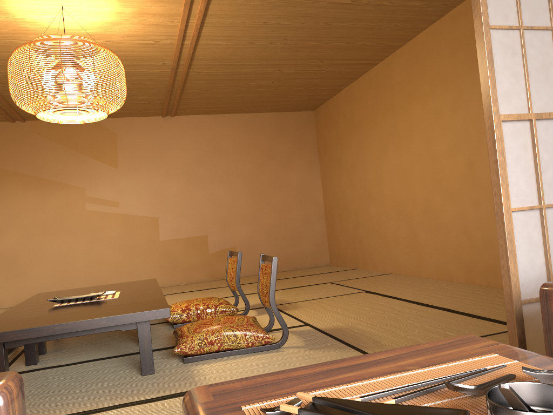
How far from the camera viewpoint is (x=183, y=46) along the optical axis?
453 cm

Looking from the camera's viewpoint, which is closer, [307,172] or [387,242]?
[387,242]

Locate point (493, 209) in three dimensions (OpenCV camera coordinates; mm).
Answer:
(1842, -65, 4067)

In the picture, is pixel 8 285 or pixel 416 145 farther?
pixel 8 285

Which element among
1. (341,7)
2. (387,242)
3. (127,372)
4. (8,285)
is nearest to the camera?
(127,372)

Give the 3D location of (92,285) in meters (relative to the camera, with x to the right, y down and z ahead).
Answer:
(-2.57, 0.95, 6.69)

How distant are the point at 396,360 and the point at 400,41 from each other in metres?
4.83

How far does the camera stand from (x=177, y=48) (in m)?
4.50

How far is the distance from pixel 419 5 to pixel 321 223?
4.07 metres

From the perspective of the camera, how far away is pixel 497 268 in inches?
161

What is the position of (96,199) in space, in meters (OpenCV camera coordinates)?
(-2.53, -0.25, 6.76)

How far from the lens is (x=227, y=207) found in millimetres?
7273

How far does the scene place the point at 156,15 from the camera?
3847 mm

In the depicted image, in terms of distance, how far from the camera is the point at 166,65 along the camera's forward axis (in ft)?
16.4

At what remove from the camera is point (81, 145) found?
673 cm

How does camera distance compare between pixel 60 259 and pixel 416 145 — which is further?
pixel 60 259

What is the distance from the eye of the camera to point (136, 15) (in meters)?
3.80

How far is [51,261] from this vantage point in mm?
6561

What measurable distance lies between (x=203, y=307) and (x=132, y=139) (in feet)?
12.8

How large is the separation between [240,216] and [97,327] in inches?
195

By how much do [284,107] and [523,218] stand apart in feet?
16.9

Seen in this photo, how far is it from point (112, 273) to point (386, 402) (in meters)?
6.69

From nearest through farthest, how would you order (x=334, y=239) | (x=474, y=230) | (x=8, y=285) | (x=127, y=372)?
(x=127, y=372) < (x=474, y=230) < (x=8, y=285) < (x=334, y=239)
